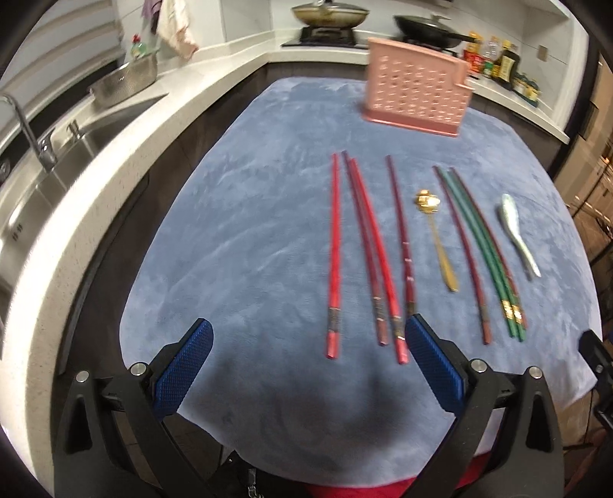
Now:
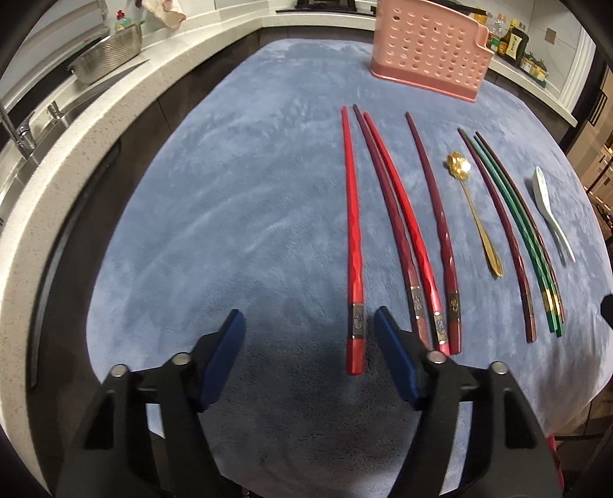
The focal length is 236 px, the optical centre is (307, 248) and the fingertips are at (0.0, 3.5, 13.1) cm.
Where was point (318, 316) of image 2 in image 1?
[307, 317]
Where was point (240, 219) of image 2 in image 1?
[252, 247]
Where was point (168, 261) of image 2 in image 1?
[197, 276]
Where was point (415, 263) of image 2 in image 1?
[380, 280]
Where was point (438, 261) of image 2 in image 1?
[399, 279]
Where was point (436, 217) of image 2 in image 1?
[401, 245]
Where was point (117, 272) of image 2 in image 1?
[152, 283]
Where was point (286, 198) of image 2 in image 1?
[286, 232]
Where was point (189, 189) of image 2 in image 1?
[212, 221]
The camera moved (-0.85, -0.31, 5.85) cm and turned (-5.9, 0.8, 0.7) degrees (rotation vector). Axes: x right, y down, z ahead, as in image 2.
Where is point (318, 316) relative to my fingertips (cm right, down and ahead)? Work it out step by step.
Match in image 1: (307, 317)
Lens distortion: small
With the camera's turn undone = (307, 317) rotated by (5.9, -0.8, -0.7) degrees = (304, 291)
Disparity in y = 291 - 316 = -25 px
Pixels from centre = 291 - 248 = 43 px
Depth = (focal length * move down - pixels from centre * move ahead) / disparity = (236 * (-0.31) - 43 * 5.85) / (-25) = (-73.16 - 251.55) / (-25) = -324.71 / (-25) = 13.0 cm
Right of the camera: about 0.6 cm
Down from the camera: about 3.9 cm
Offset = (right, down, depth) - fingertips = (0.6, 3.9, 13.0) - (0.0, 3.5, 13.1) = (0.6, 0.4, -0.1) cm
Would closing now pinch that exact spot? yes
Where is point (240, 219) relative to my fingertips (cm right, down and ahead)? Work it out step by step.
Match in image 1: (252, 247)
Lens distortion: small
With the camera's turn undone = (252, 247) rotated by (5.9, -0.8, -0.7) degrees = (248, 223)
Disparity in x = 248 - 240 = 8 px, too small to triangulate
Depth: about 15.8 cm
Right of the camera = (x - centre x) * depth / focal length = (240 - 307) * 15.8 / 236 = -4.5 cm
Down from the camera = (y - centre y) * depth / focal length = (219 - 248) * 15.8 / 236 = -1.9 cm
Offset = (right, down, depth) - fingertips = (-4.5, -1.9, 15.8) - (0.0, 3.5, 13.1) = (-4.5, -5.4, 2.7) cm
Would closing now pinch that exact spot? no
